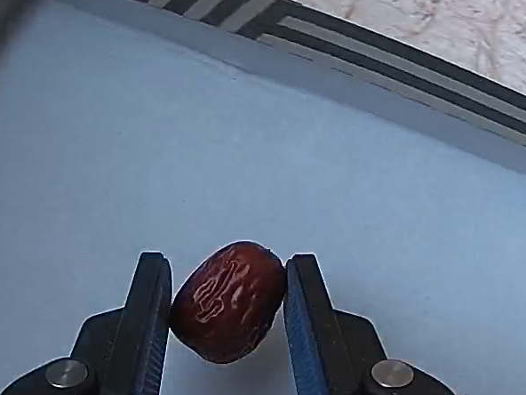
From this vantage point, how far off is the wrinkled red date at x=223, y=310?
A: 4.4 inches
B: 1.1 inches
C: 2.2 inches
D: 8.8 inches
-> A
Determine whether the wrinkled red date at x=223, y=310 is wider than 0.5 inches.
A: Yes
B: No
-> A
